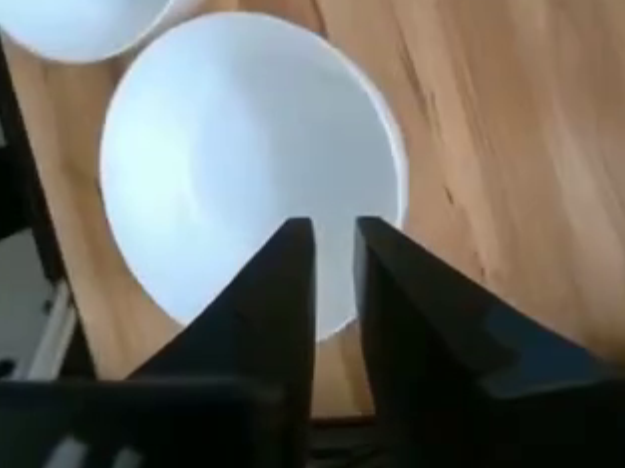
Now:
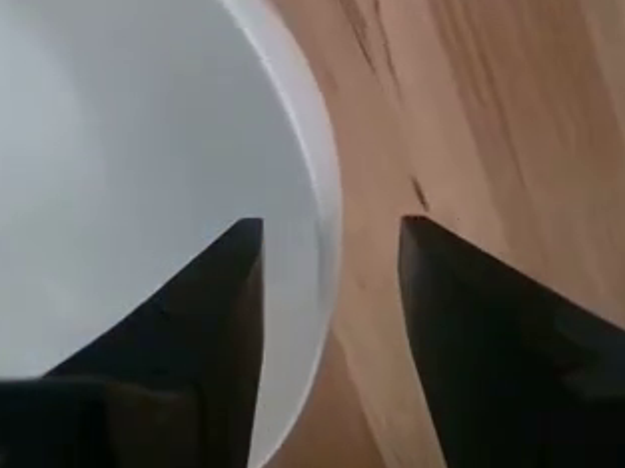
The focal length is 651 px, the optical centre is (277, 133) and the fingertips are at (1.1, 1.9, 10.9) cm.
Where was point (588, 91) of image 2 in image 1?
[539, 147]
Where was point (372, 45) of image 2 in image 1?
[429, 116]
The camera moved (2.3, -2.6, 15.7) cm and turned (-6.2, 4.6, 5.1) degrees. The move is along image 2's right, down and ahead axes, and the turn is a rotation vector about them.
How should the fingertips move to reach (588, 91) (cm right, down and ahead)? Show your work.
Same point in image 1: (539, 147)
Lens distortion: small
With the camera's turn undone = (539, 147) rotated by (6.2, -4.6, -5.1) degrees = (478, 56)
Disparity in x = 478 − 588 = -110 px
Pixels from centre = 478 − 277 = 201 px
Depth = (focal length × move right − pixels from centre × move ahead) / disparity = (651 × 2.3 − 201 × 15.7) / (-110) = (1497.3 − 3155.7) / (-110) = -1658.4 / (-110) = 15.1 cm
Right of the camera = (x − centre x) × depth / focal length = (588 − 277) × 15.1 / 651 = 7.2 cm
Down from the camera = (y − centre y) × depth / focal length = (91 − 133) × 15.1 / 651 = -1.0 cm
Offset = (right, down, depth) − fingertips = (7.2, -1.0, 15.1) − (1.1, 1.9, 10.9) = (6.1, -2.9, 4.2) cm
Between the fingers? no
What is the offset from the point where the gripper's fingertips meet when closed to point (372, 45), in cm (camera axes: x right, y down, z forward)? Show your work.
Same point in image 1: (429, 116)
Lens distortion: small, but there's too little parallax to triangulate reliably
Depth ≈ 16.8 cm
Right of the camera = (x − centre x) × depth / focal length = (372 − 277) × 16.8 / 651 = 2.5 cm
Down from the camera = (y − centre y) × depth / focal length = (45 − 133) × 16.8 / 651 = -2.3 cm
Offset = (right, down, depth) − fingertips = (2.5, -2.3, 16.8) − (1.1, 1.9, 10.9) = (1.4, -4.2, 5.9) cm
Between the fingers? no
